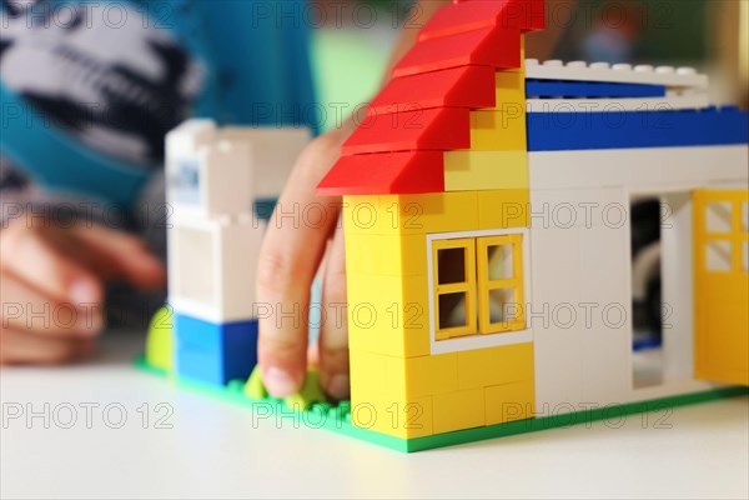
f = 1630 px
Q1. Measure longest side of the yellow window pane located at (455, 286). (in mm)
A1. 24

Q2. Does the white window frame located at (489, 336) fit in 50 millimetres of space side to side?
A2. Yes

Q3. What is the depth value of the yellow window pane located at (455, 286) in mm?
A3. 384

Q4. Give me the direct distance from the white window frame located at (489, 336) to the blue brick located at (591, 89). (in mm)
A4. 69

